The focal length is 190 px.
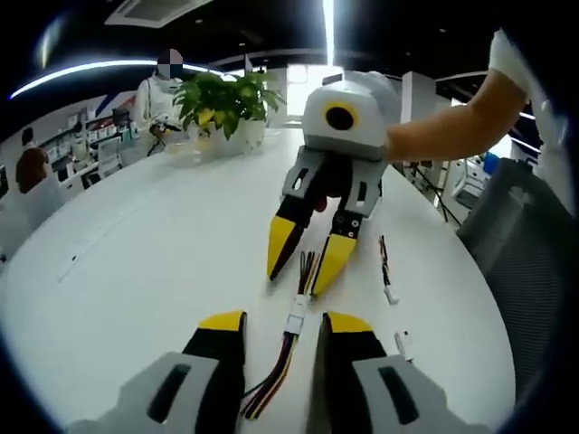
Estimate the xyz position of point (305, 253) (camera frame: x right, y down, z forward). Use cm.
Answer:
(1.9, 2.9, 19.4)

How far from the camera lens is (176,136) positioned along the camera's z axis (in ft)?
3.080

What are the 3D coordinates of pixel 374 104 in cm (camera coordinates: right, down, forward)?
(7.0, -9.6, 11.7)

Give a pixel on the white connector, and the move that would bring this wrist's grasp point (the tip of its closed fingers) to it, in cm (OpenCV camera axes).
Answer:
[296,316], offset (1.0, 1.4, 0.0)

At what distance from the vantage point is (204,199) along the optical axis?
11.99 inches

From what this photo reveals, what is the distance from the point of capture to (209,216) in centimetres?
25.7

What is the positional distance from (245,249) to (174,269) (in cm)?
8.1

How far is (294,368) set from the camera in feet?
0.320

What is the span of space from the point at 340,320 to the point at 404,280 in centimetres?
10.1

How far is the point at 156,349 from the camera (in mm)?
95

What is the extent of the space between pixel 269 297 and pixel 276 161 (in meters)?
0.435

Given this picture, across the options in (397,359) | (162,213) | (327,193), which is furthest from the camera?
(162,213)

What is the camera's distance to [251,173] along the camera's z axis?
42.2 cm

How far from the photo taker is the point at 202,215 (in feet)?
0.850

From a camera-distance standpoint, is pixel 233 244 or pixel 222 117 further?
pixel 222 117

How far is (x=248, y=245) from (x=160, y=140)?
3.950 ft

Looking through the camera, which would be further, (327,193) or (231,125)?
(231,125)

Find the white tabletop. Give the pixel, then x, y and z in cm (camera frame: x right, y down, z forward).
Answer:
[136,244], at (-20.1, 2.5, 19.6)

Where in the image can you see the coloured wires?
(271, 384)

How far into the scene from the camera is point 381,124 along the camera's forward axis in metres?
0.127
